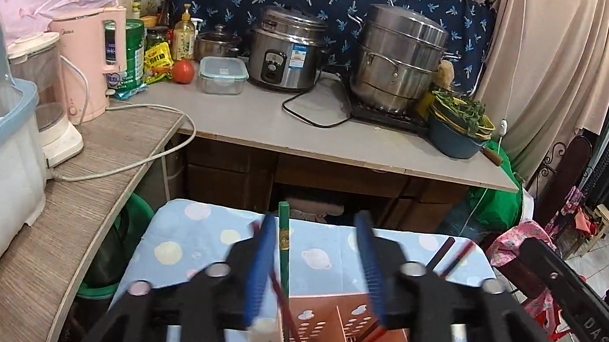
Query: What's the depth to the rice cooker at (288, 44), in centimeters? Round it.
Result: The estimated depth of the rice cooker at (288, 44) from the camera is 79 cm.
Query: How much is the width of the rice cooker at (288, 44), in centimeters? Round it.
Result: The physical width of the rice cooker at (288, 44) comes out to 24 cm.
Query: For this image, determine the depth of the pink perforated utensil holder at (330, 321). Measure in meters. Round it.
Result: The pink perforated utensil holder at (330, 321) appears at a camera distance of 0.25 m.
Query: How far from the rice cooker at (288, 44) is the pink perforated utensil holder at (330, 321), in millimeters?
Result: A straight line from the pink perforated utensil holder at (330, 321) to the rice cooker at (288, 44) would be 747 mm long.
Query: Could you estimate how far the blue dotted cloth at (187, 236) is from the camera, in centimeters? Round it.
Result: The distance from the camera to the blue dotted cloth at (187, 236) is 40 cm.
